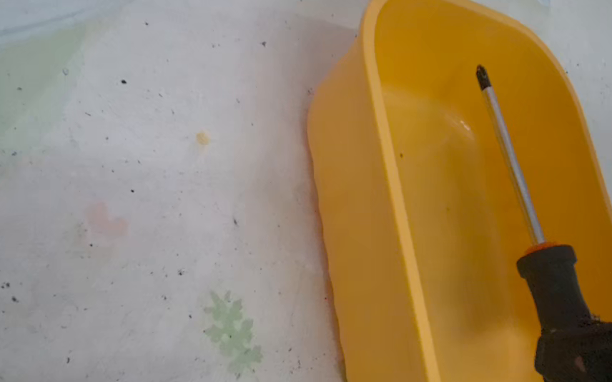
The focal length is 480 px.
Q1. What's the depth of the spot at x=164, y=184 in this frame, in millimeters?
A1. 205 mm from the camera.

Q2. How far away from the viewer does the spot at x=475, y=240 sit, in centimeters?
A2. 30.9 cm.

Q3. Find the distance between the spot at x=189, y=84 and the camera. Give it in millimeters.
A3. About 230 mm from the camera.

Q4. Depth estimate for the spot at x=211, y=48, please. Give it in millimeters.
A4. It's about 244 mm away.

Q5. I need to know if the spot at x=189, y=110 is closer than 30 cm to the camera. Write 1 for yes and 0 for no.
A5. 1

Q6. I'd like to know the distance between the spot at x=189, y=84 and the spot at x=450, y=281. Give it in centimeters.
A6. That's roughly 17.9 cm.

